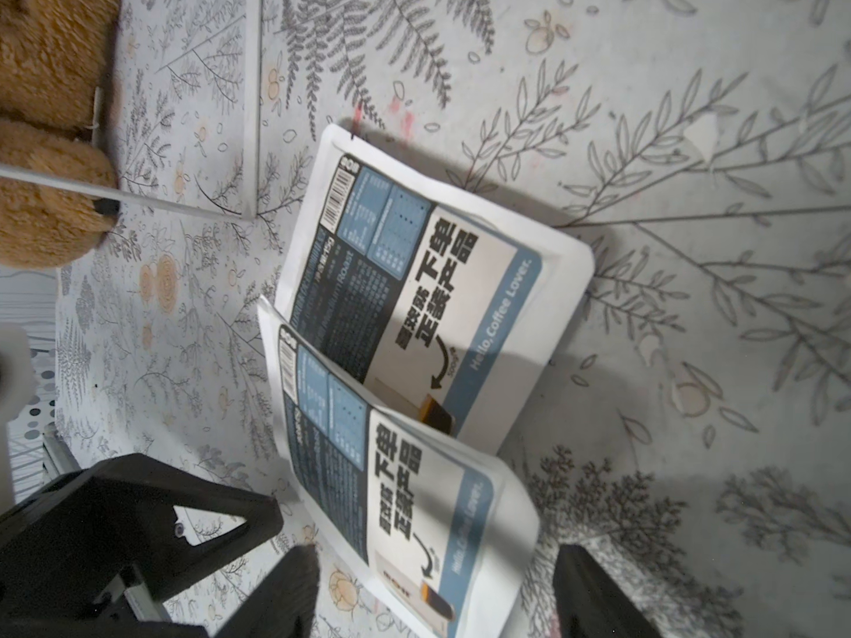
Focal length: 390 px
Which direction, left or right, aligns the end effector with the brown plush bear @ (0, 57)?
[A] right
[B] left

[B] left

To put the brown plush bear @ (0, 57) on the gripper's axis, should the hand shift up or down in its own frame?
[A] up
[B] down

[A] up

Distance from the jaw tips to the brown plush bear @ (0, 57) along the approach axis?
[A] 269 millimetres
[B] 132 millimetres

[A] 269 millimetres

